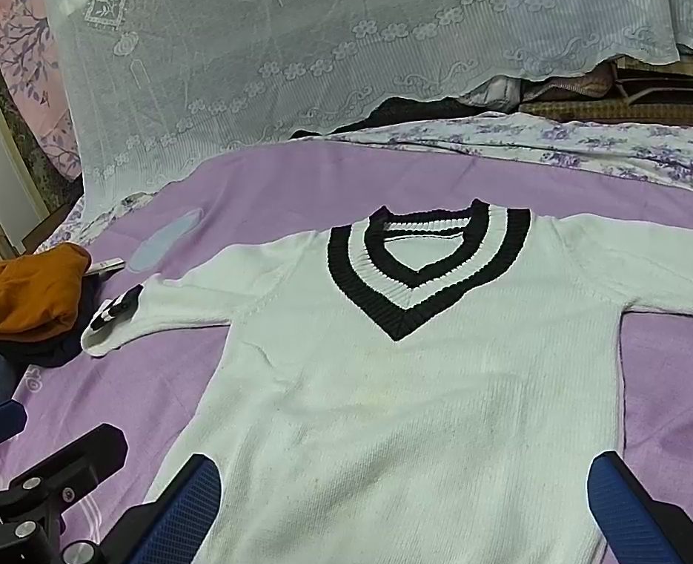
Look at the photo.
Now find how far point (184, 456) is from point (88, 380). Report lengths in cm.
21 centimetres.

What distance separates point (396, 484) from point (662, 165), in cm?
48 centimetres.

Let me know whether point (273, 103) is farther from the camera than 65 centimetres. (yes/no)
Yes.

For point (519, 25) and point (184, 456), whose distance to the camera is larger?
Point (519, 25).

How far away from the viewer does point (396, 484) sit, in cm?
26 centimetres.

